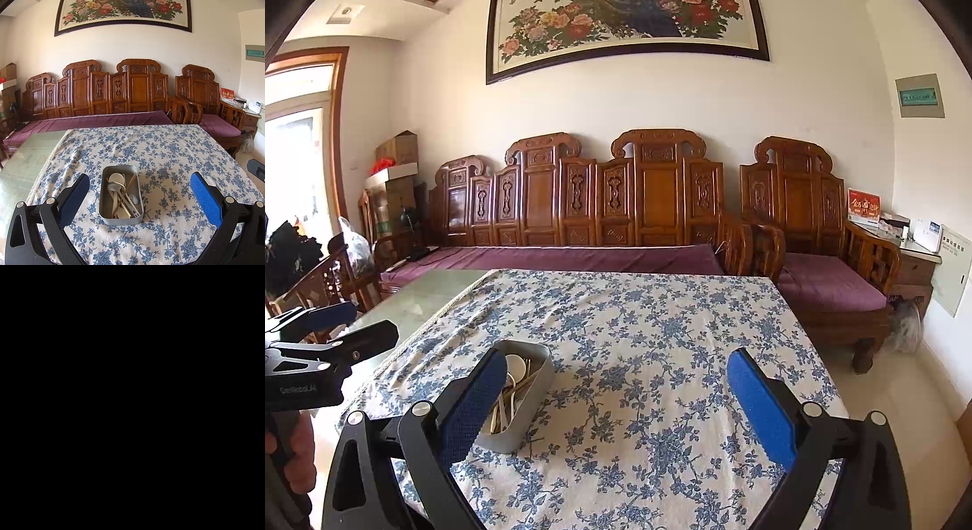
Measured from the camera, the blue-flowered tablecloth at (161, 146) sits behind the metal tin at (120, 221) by 0.37 m.
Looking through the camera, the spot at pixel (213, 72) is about 1.38 m away.
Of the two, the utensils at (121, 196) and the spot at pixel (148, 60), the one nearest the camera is the utensils at (121, 196).
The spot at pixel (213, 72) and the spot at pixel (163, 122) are 1.20 m apart.
